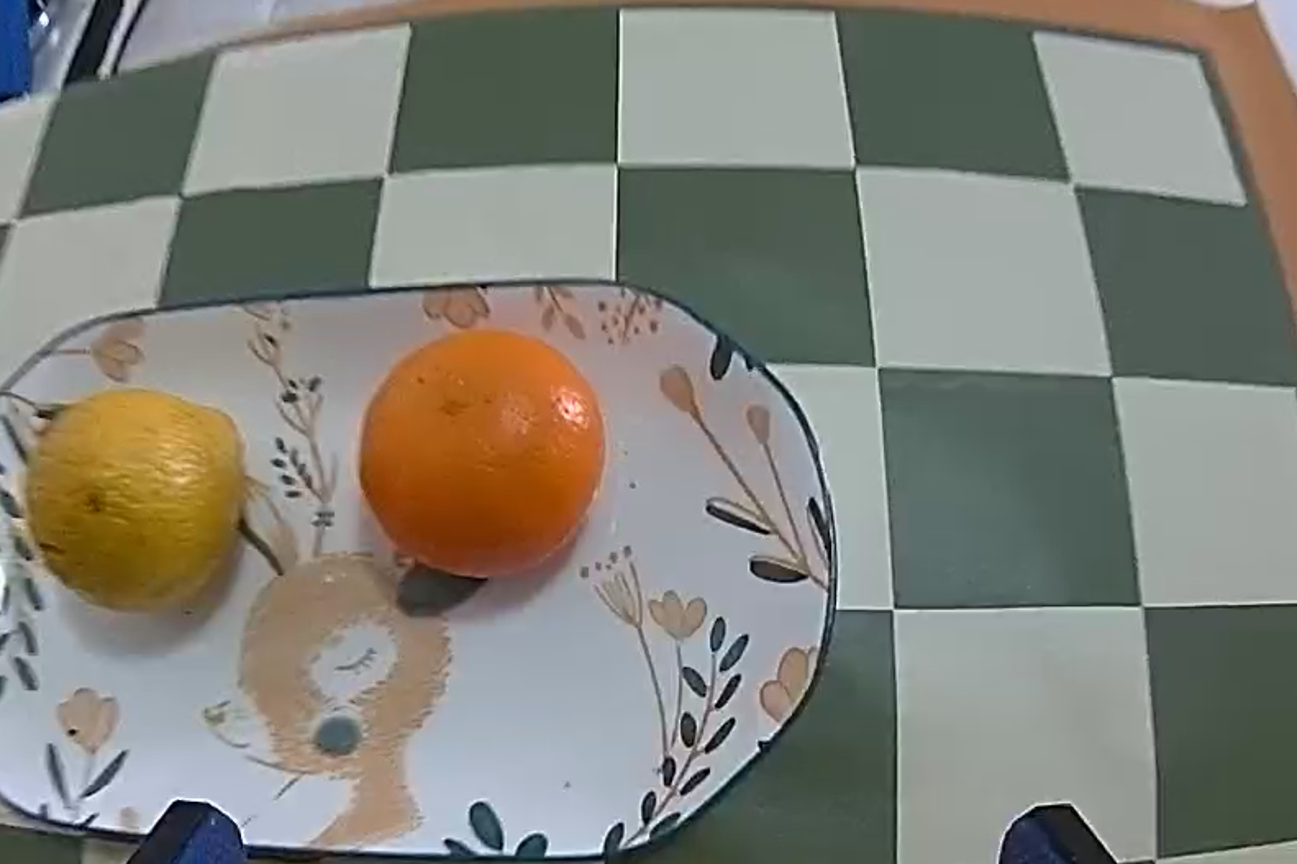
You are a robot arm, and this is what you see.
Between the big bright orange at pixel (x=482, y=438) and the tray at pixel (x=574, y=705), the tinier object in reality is the big bright orange.
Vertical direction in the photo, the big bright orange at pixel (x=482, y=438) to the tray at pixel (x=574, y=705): down.
